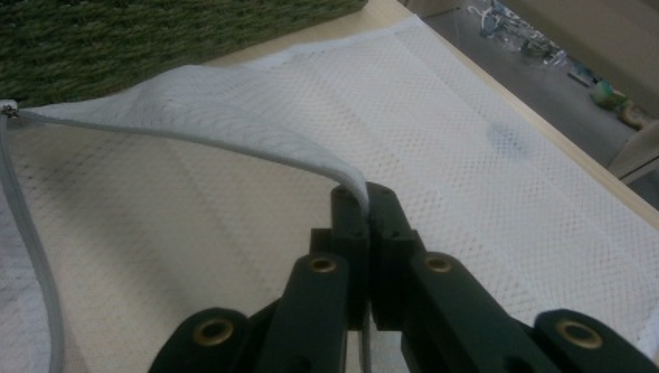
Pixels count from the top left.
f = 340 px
Q1. How far back from the lens is the point at (143, 19)?
A1. 9.2 in

Q2. What's the distance from my viewpoint to the point at (30, 103)?
A2. 8.8 in

Q3. What's the z-distance of the point at (435, 145) from the camera?
A3. 12.4 in

Q4. In this picture, how far from the camera is the point at (529, 17)?
A4. 57.5 in

Q5. Can you tell how far the point at (376, 264) is from the camera?
A5. 3.1 in

Q6. Depth of the point at (401, 101) from the viewer?
A6. 13.2 in

